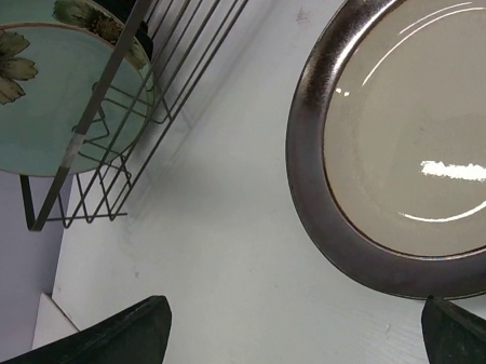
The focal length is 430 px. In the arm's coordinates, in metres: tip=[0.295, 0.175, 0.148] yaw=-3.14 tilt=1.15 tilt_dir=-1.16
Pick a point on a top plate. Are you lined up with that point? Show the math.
Top plate: at (459, 117)
Going straight down, the gripper lands at: (458, 304)
Offset right in the picture ≈ 0.009 m
Offset up in the picture ≈ 0.114 m
Picture right, in the arm's axes = (cos(yaw), sin(yaw)) = (cos(-3.14), sin(-3.14)) = (-1.000, -0.002)
Picture up, in the arm's axes = (-sin(yaw), cos(yaw)) = (0.002, -1.000)
Move = offset right × picture right + offset up × picture up = 0.009 × (-1.000, -0.002) + 0.114 × (0.002, -1.000) = (-0.009, -0.114) m
New position = tip + move = (0.295, 0.175) + (-0.009, -0.114) = (0.286, 0.061) m
Distance to move = √((-0.009)² + (-0.114)²) = 0.114 m
Lined up (within 0.02 m)? 0.114 ≥ 0.02, so no
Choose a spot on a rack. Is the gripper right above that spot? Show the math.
Rack: at (190, 46)
Going straight down, the gripper lands at: (458, 304)
Offset right in the picture ≈ -0.233 m
Offset up in the picture ≈ 0.251 m
Picture right, in the arm's axes = (cos(yaw), sin(yaw)) = (cos(-3.14), sin(-3.14)) = (-1.000, -0.002)
Picture up, in the arm's axes = (-sin(yaw), cos(yaw)) = (0.002, -1.000)
Move = offset right × picture right + offset up × picture up = -0.233 × (-1.000, -0.002) + 0.251 × (0.002, -1.000) = (0.234, -0.251) m
New position = tip + move = (0.295, 0.175) + (0.234, -0.251) = (0.529, -0.076) m
Distance to move = √(0.234² + (-0.251)²) = 0.343 m
Lined up (within 0.02 m)? 0.343 ≥ 0.02, so no
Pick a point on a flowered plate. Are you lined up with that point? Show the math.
Flowered plate: at (41, 69)
Going straight down, the gripper lands at: (458, 304)
Offset right in the picture ≈ -0.346 m
Offset up in the picture ≈ 0.233 m
Picture right, in the arm's axes = (cos(yaw), sin(yaw)) = (cos(-3.14), sin(-3.14)) = (-1.000, -0.002)
Picture up, in the arm's axes = (-sin(yaw), cos(yaw)) = (0.002, -1.000)
Move = offset right × picture right + offset up × picture up = -0.346 × (-1.000, -0.002) + 0.233 × (0.002, -1.000) = (0.346, -0.232) m
New position = tip + move = (0.295, 0.175) + (0.346, -0.232) = (0.641, -0.057) m
Distance to move = √(0.346² + (-0.232)²) = 0.417 m
Lined up (within 0.02 m)? 0.417 ≥ 0.02, so no
